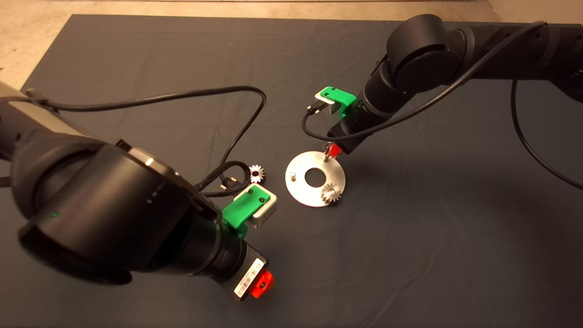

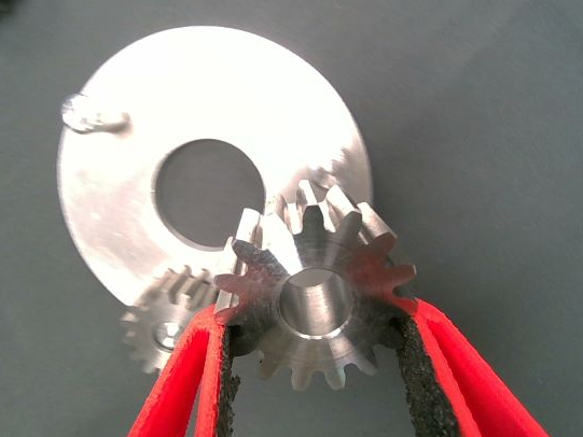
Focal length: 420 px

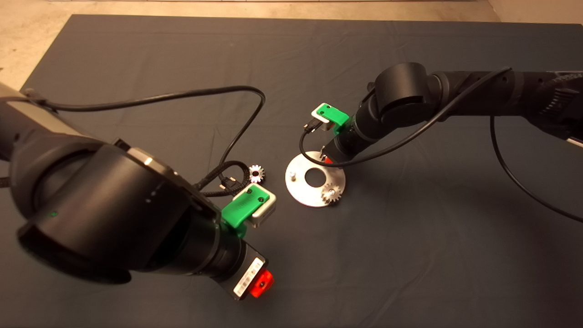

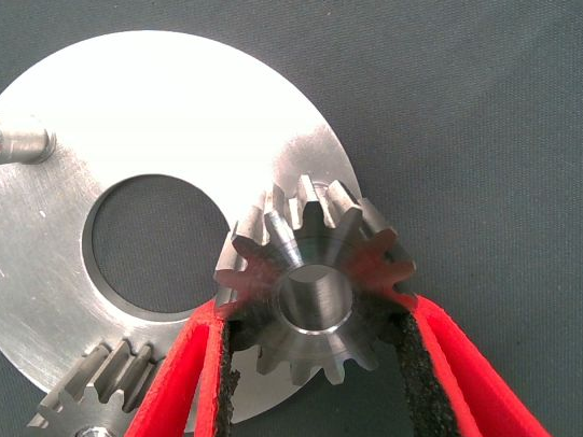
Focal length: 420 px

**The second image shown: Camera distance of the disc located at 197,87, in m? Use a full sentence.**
From where the picture was taken, the disc located at 197,87 is about 0.163 m away.

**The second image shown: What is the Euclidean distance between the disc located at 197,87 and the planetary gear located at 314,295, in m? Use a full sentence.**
The disc located at 197,87 and the planetary gear located at 314,295 sit about 0.107 m from each other.

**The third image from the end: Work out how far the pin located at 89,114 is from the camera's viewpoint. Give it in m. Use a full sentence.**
Seen from the camera, the pin located at 89,114 lies at a depth of 0.143 m.

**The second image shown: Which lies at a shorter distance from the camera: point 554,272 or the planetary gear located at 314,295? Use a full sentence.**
Looking at point 554,272 and the planetary gear located at 314,295, the camera sits closer to the planetary gear located at 314,295.

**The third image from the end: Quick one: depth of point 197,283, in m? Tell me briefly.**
Along the camera's viewing axis, point 197,283 is 0.178 m out.

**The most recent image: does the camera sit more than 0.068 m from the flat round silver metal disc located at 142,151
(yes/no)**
Yes.

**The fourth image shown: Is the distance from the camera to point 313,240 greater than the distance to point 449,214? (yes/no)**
No.

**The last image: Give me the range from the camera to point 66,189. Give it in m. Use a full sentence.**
From where the picture was taken, point 66,189 is about 0.127 m away.

